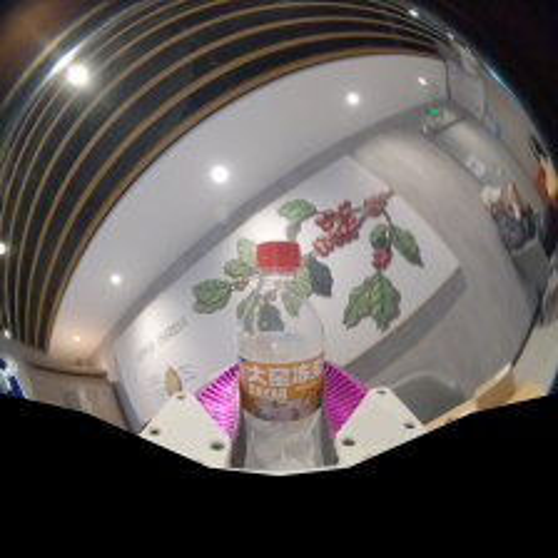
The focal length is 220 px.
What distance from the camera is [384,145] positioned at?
153.4cm

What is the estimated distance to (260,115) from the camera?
122.4 cm

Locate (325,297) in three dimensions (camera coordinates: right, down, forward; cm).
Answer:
(27.5, 11.8, 128.5)

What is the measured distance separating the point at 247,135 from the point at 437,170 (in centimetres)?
158.0

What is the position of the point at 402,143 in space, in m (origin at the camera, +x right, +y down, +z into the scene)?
(1.152, -1.260, 1.491)

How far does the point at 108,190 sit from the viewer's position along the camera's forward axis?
3.324ft

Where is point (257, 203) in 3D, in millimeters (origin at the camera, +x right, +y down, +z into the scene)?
(-174, -611, 1704)

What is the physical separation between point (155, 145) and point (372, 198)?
59.47 inches

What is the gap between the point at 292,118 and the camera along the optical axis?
134.2cm

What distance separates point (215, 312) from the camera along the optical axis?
1.496 metres

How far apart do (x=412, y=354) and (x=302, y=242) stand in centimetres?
101.1

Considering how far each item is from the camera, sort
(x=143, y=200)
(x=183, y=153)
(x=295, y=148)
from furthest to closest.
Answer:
(x=295, y=148)
(x=143, y=200)
(x=183, y=153)

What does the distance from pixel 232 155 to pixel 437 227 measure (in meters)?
1.561

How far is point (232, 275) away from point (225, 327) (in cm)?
37.4

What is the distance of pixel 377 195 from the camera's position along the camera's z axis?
1.378 m

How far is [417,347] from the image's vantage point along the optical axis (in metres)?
1.053

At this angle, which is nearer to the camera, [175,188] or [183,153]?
[183,153]

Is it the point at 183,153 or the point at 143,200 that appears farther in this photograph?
the point at 143,200

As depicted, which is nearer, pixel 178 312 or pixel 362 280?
pixel 362 280

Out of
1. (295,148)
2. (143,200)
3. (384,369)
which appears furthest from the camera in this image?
(295,148)

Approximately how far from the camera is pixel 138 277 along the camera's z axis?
173.2 cm

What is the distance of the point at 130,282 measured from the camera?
1.718 meters

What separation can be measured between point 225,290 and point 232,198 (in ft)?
2.504
